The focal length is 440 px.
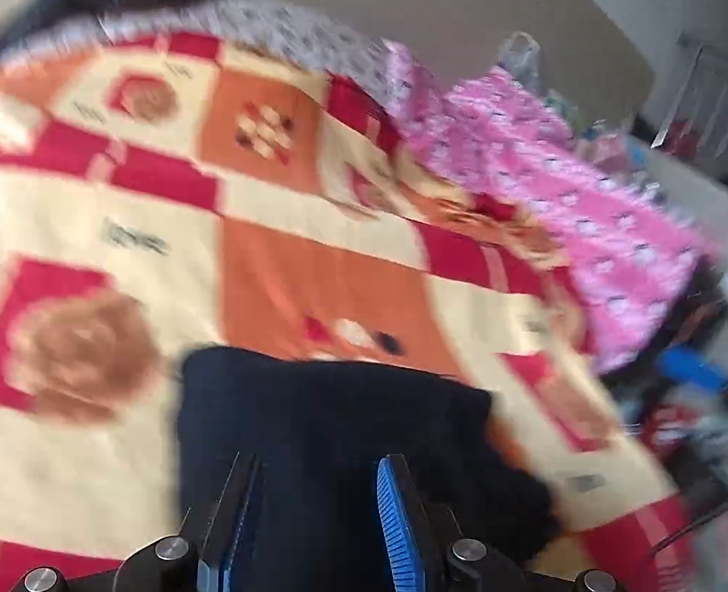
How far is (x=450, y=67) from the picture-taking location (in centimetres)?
149.0

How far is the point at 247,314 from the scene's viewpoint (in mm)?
345

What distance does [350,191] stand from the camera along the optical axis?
0.889 meters

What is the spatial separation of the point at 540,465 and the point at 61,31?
1207mm

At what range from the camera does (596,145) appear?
137.5 cm

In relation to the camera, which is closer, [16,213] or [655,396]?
[16,213]

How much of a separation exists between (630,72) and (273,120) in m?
1.944

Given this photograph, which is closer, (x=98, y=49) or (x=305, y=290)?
(x=305, y=290)

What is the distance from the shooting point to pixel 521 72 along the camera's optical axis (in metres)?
1.514

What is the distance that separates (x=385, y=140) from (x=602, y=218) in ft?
1.911

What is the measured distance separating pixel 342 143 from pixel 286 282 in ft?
2.128

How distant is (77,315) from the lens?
25.9 centimetres

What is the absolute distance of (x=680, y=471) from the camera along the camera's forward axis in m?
1.241

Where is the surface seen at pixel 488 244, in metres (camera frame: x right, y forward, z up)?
(0.182, 0.629, 0.078)

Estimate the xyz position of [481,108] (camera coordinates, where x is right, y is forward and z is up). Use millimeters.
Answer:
(411, 1401, 656)

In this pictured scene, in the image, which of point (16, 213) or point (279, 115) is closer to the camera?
point (16, 213)

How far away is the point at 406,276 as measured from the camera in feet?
1.643

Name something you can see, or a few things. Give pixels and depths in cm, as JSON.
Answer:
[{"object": "pink patterned quilt", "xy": [563, 210], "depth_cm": 112.5}]
